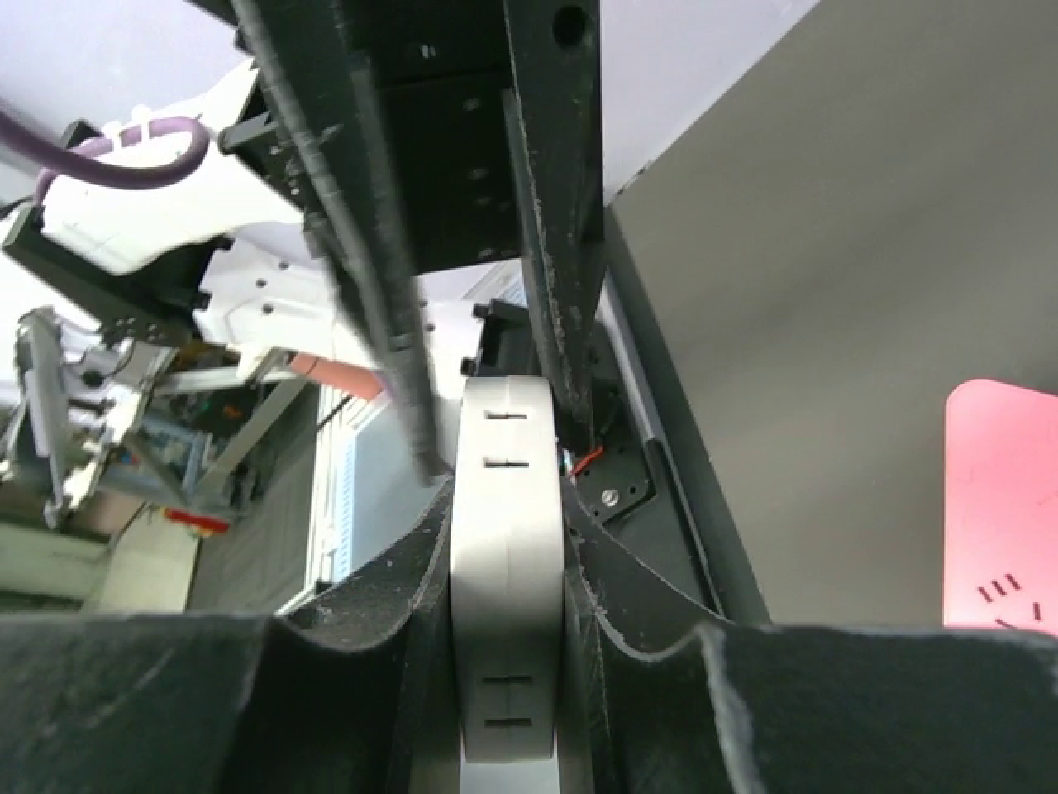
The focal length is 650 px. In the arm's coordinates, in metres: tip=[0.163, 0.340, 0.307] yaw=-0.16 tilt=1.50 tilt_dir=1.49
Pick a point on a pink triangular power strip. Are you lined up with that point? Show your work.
Pink triangular power strip: at (1000, 429)
Spot straight below the gripper: (945, 672)
Gap right in the image ≈ 0.070 m
Gap up in the image ≈ 0.091 m
Image right, in the arm's axes = (cos(yaw), sin(yaw)) = (cos(-0.16), sin(-0.16)) = (0.987, -0.159)
Image up, in the arm's axes = (-sin(yaw), cos(yaw)) = (0.159, 0.987)
Move = gap right * image right + gap up * image up = 0.070 * (0.987, -0.159) + 0.091 * (0.159, 0.987) = (0.084, 0.079) m
Target = tip + move = (0.163, 0.340) + (0.084, 0.079) = (0.247, 0.419) m
Distance to move = sqrt(0.084^2 + 0.079^2) = 0.115 m
Lined up (within 0.02 m)? 0.115 >= 0.02, so no
